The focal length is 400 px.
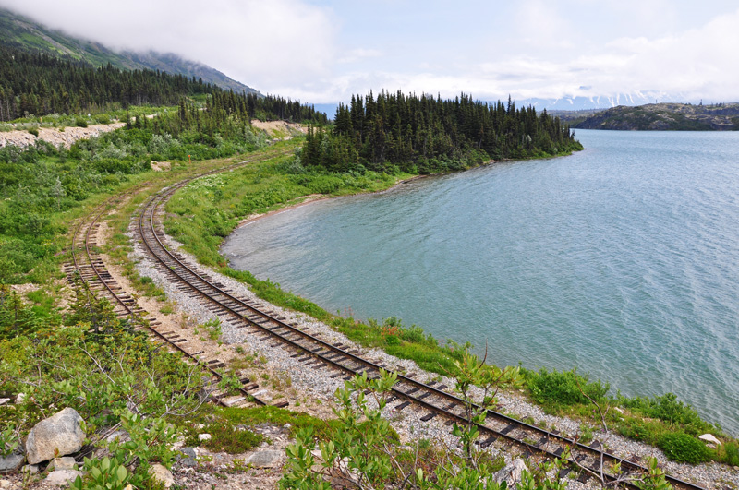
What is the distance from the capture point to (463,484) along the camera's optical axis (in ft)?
16.9

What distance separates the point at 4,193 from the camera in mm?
43125

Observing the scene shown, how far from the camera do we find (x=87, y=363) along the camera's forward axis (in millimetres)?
13195

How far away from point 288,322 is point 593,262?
1043 inches

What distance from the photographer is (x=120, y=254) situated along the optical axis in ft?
102

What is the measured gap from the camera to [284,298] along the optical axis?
83.7 ft

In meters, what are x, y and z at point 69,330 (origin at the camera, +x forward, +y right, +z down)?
(13.98, -10.52, 3.01)

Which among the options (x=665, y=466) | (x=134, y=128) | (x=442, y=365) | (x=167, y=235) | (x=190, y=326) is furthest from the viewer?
(x=134, y=128)

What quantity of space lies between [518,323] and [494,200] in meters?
38.6

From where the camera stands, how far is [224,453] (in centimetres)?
1064

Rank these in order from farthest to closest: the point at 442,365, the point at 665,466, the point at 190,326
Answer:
1. the point at 190,326
2. the point at 442,365
3. the point at 665,466

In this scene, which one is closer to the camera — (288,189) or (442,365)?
(442,365)

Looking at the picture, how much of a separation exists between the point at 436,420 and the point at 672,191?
216ft

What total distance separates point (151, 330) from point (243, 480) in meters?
13.1

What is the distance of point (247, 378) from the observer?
53.7 ft

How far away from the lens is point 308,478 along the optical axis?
5.52m

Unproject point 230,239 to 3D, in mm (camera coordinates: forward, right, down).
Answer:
(42125, -14701, -586)

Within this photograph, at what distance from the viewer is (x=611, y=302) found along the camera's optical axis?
26.8m

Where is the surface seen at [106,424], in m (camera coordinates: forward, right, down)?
(8.96, -5.91, 4.03)

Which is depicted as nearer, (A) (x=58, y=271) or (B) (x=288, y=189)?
(A) (x=58, y=271)

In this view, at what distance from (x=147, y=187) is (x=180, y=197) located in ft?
34.0

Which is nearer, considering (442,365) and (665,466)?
(665,466)

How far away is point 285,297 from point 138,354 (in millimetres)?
11535
